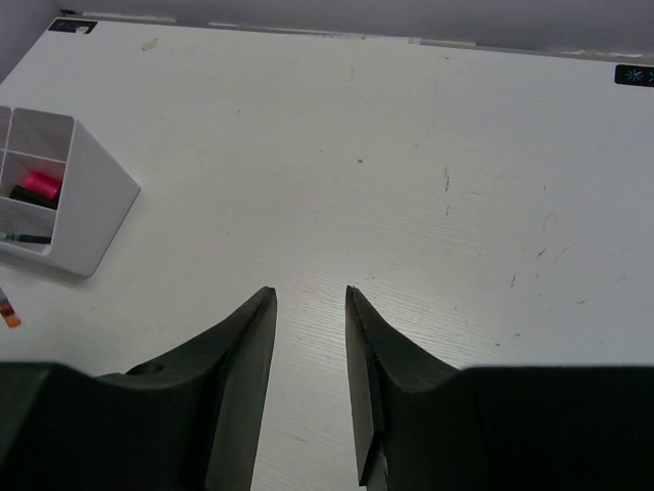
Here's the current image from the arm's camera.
Based on this photo, what's the distance between pixel column 572, row 219 and pixel column 96, row 184? [meters]
Around 0.548 m
checking depth order, pixel column 96, row 184 or pixel column 376, row 453 nearer the camera?
Pixel column 376, row 453
Pixel column 572, row 219 or pixel column 64, row 304: which one is nearer the camera?
Pixel column 572, row 219
What depth would a depth sensor at the camera report for pixel column 326, row 439? [meters]
Around 0.376 m
Distance from pixel column 326, row 439 to pixel column 30, row 218? [meters]
Around 0.453 m
What depth does the camera see pixel column 30, row 218 at? [meters]
Around 0.502 m
